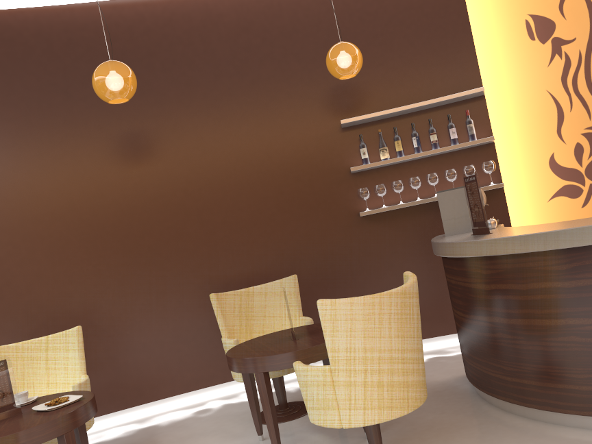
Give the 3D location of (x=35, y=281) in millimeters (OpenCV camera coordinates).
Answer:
(-2270, 525, 5389)

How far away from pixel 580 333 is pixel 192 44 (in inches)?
169

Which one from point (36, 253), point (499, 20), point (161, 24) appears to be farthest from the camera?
point (499, 20)

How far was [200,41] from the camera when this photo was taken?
582 cm

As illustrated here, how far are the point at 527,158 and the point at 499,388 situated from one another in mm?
3183

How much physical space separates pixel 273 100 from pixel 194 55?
2.79 feet

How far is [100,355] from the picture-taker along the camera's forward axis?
5.49 meters

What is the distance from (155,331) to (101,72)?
2.49 m

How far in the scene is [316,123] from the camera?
5839 mm

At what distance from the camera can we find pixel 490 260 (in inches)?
140

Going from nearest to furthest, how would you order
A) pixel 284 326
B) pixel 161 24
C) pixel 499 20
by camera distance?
pixel 284 326, pixel 161 24, pixel 499 20

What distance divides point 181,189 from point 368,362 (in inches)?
129

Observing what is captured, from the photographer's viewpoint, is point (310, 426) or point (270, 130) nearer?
point (310, 426)

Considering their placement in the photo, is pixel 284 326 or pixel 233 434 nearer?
pixel 233 434

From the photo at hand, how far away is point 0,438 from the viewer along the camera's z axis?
9.80ft

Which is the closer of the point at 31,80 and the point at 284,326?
the point at 284,326

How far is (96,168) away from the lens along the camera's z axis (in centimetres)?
559

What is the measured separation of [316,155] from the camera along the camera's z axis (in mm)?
5837

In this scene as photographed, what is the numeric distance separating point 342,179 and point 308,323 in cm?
173

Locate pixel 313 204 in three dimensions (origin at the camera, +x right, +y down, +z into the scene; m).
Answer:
(0.17, -0.17, 5.84)

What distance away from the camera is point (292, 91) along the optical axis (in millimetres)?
5847

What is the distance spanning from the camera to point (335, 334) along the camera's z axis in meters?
2.95

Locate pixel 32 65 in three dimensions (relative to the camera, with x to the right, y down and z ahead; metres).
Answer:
(-2.34, -1.39, 5.51)
